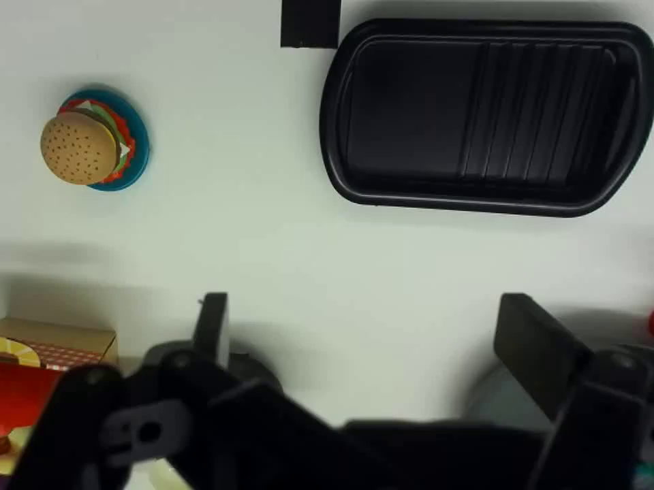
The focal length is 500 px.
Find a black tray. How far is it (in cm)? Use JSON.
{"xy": [405, 116], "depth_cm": 44.3}
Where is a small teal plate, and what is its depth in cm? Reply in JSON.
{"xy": [139, 153], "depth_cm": 49.0}
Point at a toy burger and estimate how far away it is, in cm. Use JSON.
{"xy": [81, 145], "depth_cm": 44.0}
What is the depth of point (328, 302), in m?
0.53
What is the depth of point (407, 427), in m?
0.10
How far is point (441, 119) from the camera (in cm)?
44.0
